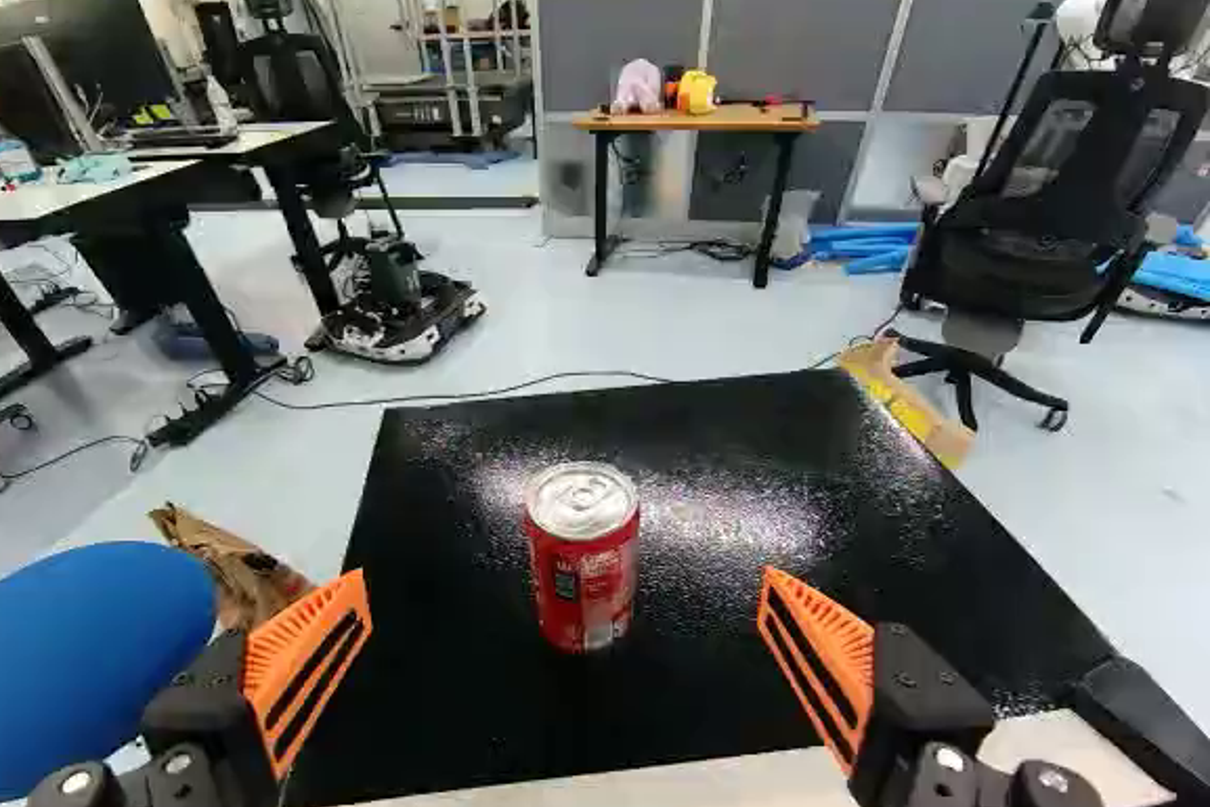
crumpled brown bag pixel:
[229, 564]
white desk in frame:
Y
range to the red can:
24.3 cm
